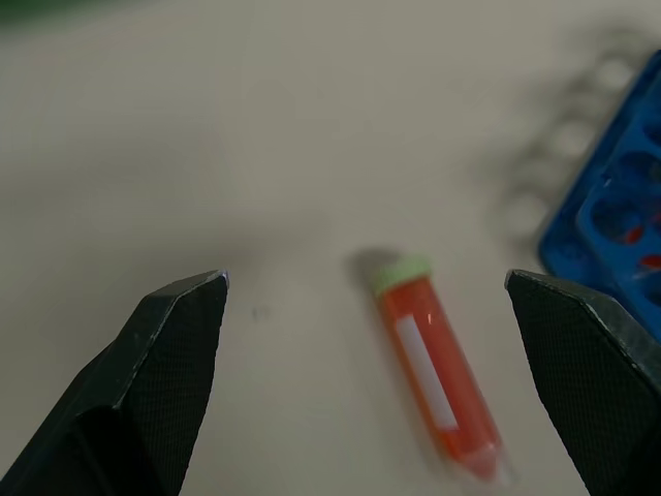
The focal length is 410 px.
How far is it from the surface at (408, 264) over to the tube at (433, 377)?
A. 320 mm
B. 182 mm
C. 59 mm
D. 104 mm
C.

Find the depth of the tube at (433, 377).
A. 199 mm
B. 108 mm
A.

What's the distance from my viewpoint to the surface at (436, 451)?
A. 439 mm
B. 300 mm
C. 141 mm
D. 206 mm
D.

Give me the depth of the surface at (201, 312).
A. 84 mm
B. 38 mm
C. 57 mm
A.

What distance is there between the surface at (174, 334) and the surface at (201, 312)?
13 mm.

For the surface at (531, 141) and the surface at (181, 317), whose distance to the camera is larger?
A. the surface at (181, 317)
B. the surface at (531, 141)
B.

Determine whether the surface at (408, 264) is positioned farther from the camera than the surface at (564, 362).
A. No
B. Yes
B.

How far off is the surface at (174, 334) from whoever took this picture?
A. 40 mm
B. 71 mm
B.

